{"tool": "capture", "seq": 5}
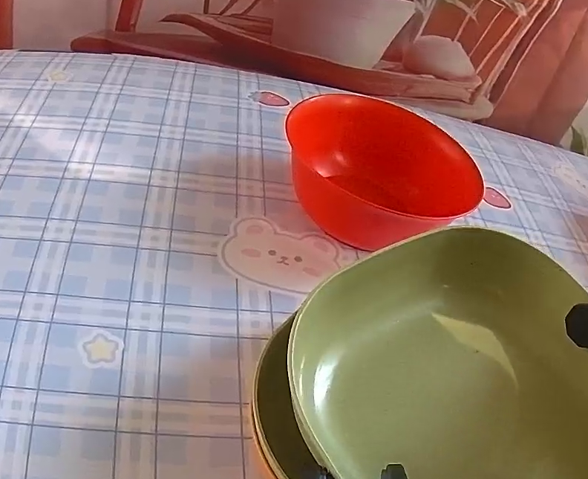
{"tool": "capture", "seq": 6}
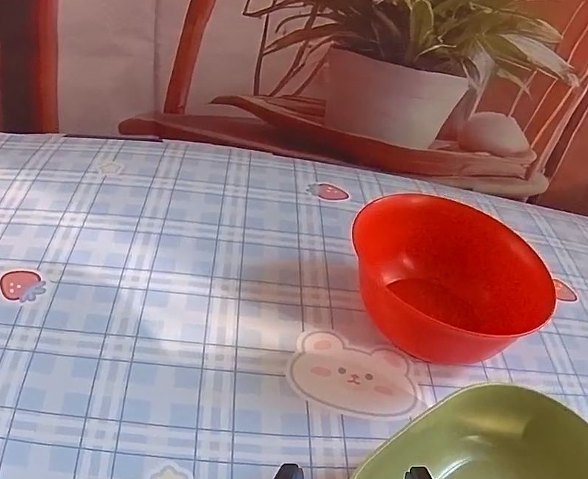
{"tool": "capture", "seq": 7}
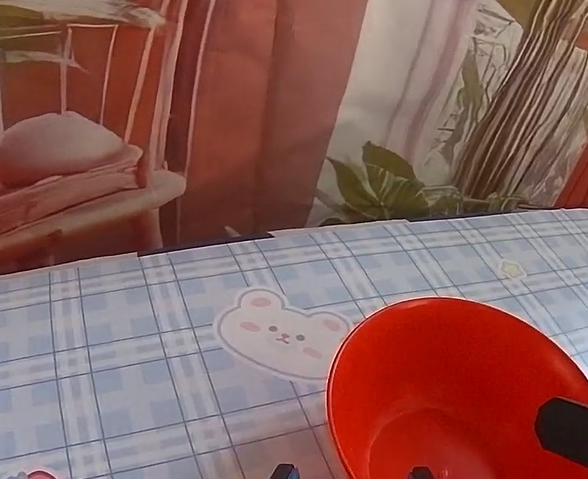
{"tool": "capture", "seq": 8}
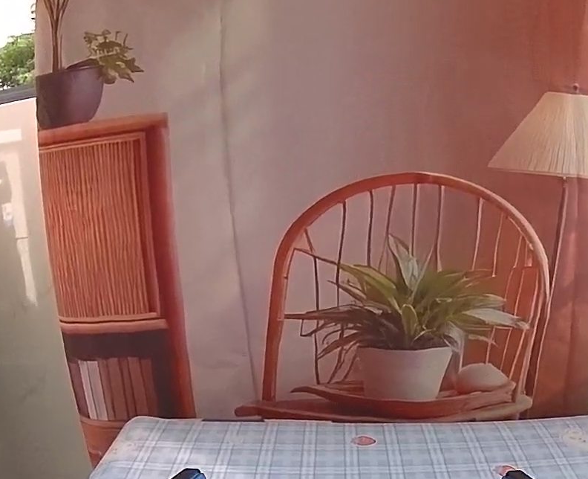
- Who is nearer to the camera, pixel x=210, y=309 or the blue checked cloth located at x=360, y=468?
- The blue checked cloth located at x=360, y=468 is the nearer one.
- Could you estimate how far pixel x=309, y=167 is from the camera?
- Roughly 746 mm.
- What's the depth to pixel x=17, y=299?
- Looks like 1203 mm.
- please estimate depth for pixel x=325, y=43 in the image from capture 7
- Depth: 383 mm.
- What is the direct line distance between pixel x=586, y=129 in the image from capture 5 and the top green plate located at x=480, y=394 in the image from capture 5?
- I get 609 mm.
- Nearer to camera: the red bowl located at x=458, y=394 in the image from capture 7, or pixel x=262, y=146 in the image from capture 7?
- The red bowl located at x=458, y=394 in the image from capture 7 is closest.
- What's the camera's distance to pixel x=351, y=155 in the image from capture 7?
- 463 mm or so.
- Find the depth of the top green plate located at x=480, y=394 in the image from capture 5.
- Approximately 181 mm.
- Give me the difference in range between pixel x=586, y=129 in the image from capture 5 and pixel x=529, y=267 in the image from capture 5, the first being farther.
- 448 mm behind.
